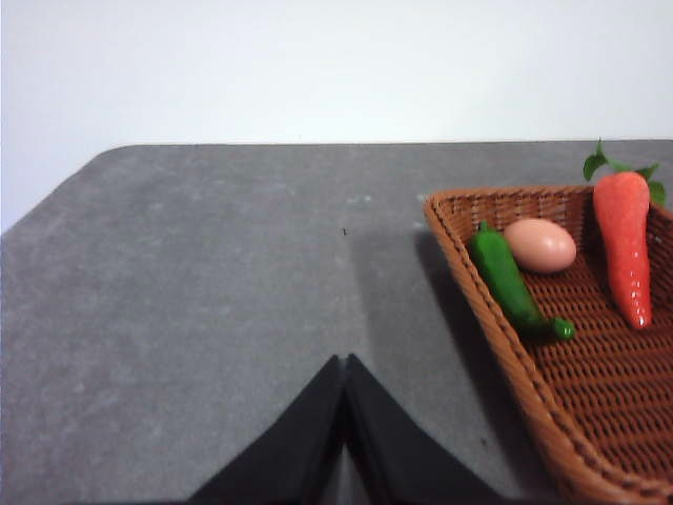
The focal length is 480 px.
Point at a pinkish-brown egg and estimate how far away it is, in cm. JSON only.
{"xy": [542, 245], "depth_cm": 38.0}
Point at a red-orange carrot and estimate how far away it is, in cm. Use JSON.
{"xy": [626, 245], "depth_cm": 36.1}
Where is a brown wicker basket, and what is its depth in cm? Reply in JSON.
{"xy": [589, 422], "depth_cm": 27.3}
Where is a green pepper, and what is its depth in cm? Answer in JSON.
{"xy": [510, 282], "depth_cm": 34.7}
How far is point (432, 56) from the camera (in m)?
0.675
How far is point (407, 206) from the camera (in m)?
0.540
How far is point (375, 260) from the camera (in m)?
0.444
